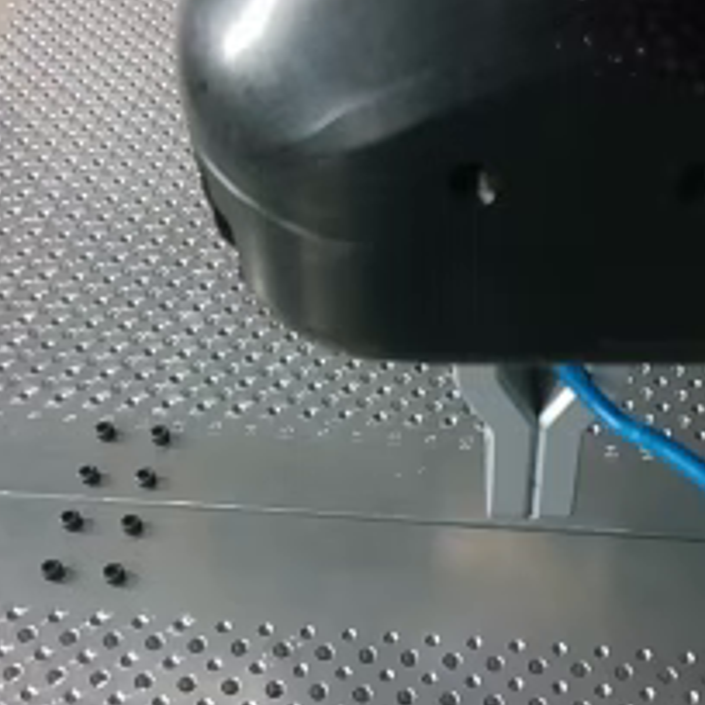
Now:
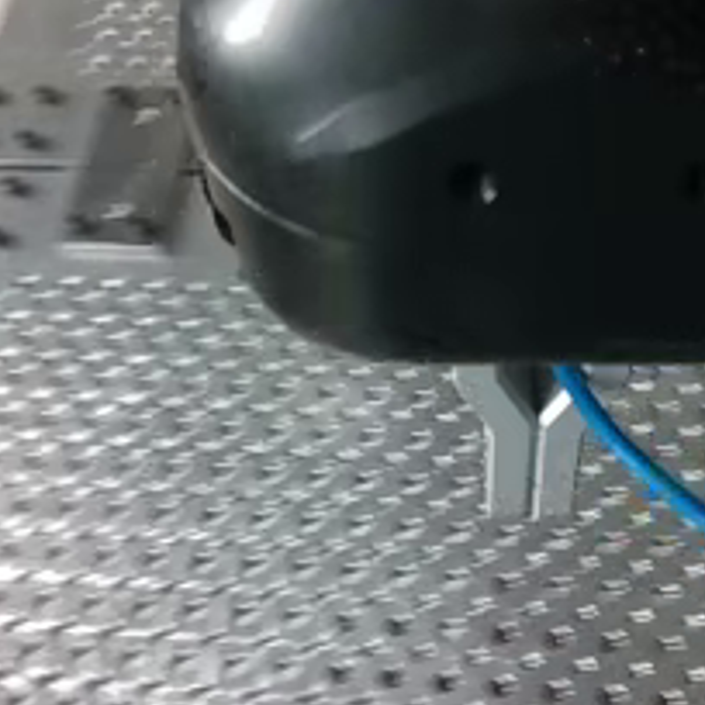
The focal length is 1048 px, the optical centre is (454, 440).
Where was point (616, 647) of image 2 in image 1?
out of view
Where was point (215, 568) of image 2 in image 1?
out of view
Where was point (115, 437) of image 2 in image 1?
out of view
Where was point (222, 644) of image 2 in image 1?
out of view
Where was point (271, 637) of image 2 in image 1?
out of view
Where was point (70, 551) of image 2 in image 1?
out of view
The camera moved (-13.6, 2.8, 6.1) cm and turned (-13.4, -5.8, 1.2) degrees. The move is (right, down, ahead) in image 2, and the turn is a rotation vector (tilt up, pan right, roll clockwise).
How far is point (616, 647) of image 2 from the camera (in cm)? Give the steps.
Match in image 1: out of view, so can't triangulate
Depth ≈ 38.8 cm
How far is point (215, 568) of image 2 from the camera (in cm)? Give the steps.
Match in image 1: out of view, so can't triangulate
Depth ≈ 41.3 cm
